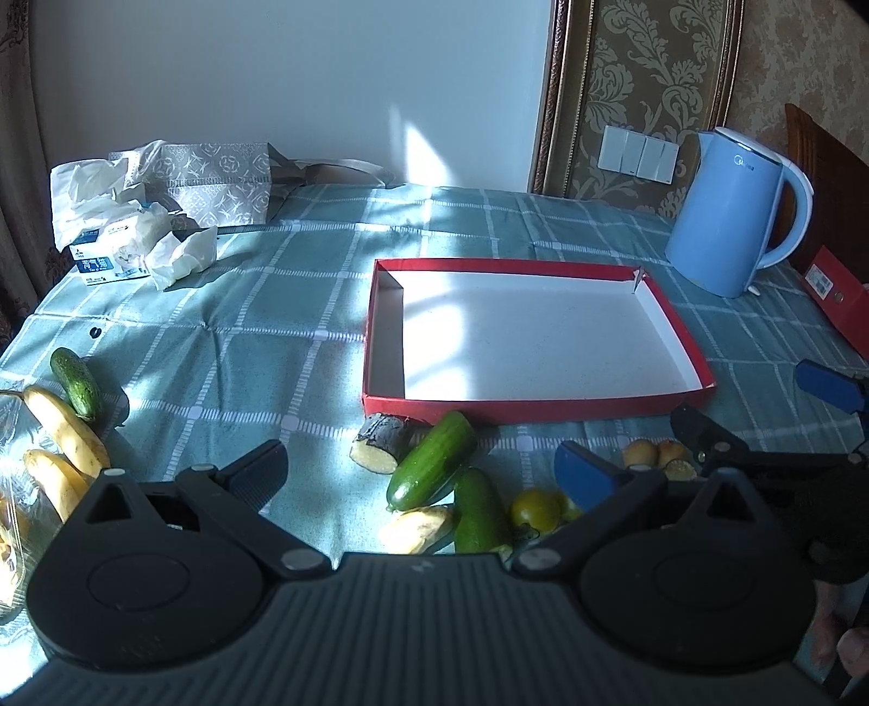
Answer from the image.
In order to be centred horizontally, the banana near (80, 445) would have to be shifted to the right.
direction to move the patterned bag near (239, 182) to reach the cucumber near (427, 469), left or right: right
In this shot, the vertical image direction of the patterned bag near (239, 182) with respect to the banana near (80, 445) is up.
The vertical direction in the picture that takes the cucumber near (427, 469) to the patterned bag near (239, 182) is up.
